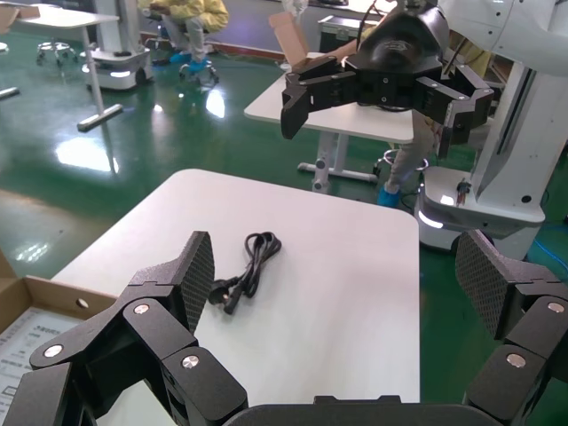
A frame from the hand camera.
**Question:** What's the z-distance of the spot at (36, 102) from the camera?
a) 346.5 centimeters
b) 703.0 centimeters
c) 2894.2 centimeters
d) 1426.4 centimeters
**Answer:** a) 346.5 centimeters

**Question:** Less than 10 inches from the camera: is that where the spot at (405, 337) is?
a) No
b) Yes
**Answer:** a) No

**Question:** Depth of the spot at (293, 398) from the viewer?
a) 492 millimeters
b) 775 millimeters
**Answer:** a) 492 millimeters

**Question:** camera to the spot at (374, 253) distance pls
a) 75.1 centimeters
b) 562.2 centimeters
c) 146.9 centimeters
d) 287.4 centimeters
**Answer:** a) 75.1 centimeters

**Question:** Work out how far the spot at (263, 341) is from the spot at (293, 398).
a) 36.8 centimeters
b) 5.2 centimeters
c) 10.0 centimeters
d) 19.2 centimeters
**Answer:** c) 10.0 centimeters

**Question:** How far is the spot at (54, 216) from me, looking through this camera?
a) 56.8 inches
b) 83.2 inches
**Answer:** b) 83.2 inches

